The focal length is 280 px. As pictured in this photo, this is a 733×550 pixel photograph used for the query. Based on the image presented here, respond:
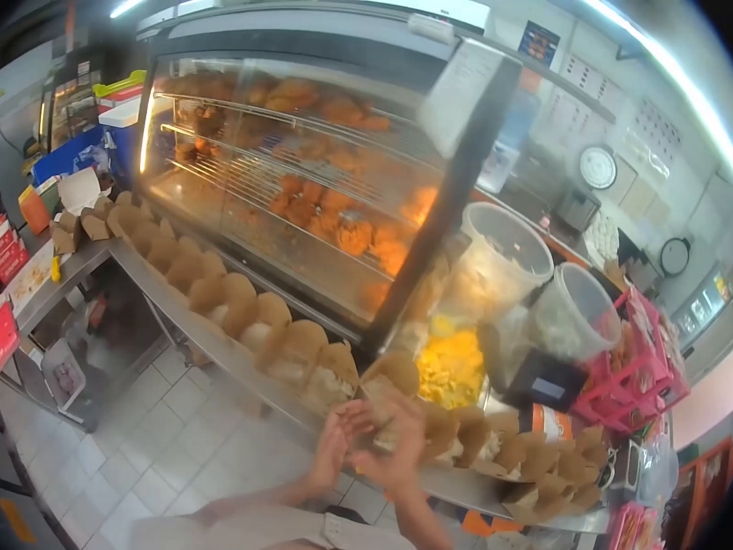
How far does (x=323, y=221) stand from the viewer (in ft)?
1.885

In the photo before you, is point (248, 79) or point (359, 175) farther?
point (359, 175)

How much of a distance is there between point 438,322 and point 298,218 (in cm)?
42.9

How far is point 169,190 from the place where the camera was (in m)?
0.632

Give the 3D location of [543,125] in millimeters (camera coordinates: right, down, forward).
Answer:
(1178, -984, 1389)

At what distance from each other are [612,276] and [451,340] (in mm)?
1629

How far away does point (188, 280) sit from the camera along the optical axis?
528 millimetres

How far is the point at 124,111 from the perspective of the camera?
0.555 metres

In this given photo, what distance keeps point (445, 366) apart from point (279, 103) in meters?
0.674

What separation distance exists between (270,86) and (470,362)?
2.537 feet

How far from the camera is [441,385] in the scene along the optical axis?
2.035 feet

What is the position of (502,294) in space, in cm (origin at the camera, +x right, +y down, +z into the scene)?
(35.4, 4.8, 67.4)

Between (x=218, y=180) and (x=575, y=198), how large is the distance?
2.024 m

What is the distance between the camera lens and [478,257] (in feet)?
2.392

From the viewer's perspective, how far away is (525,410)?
0.596m

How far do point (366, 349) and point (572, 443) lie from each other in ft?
1.894

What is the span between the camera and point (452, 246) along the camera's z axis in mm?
661

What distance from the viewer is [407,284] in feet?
1.436

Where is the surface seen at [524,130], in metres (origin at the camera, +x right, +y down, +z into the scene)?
(1.032, -0.933, 1.434)
